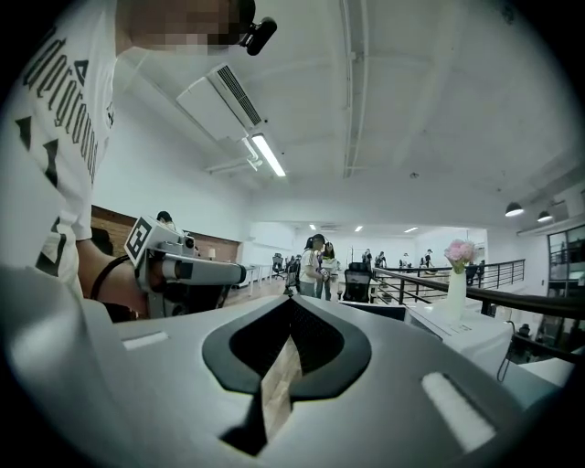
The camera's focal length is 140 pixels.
How far is point (405, 214) from where the picture was taken, in m?
=> 2.97
Depth to point (175, 190), please. In m, please.
=> 2.02
Looking at this photo, what's the depth of point (418, 185), in m?
=> 2.83
Say how far point (373, 177) is from point (418, 185). In m, please.
=> 1.28
Where along the depth axis is point (335, 196), counting from the camera, in m?
=> 3.55
please estimate depth for point (373, 177)
In m, please.
=> 3.25
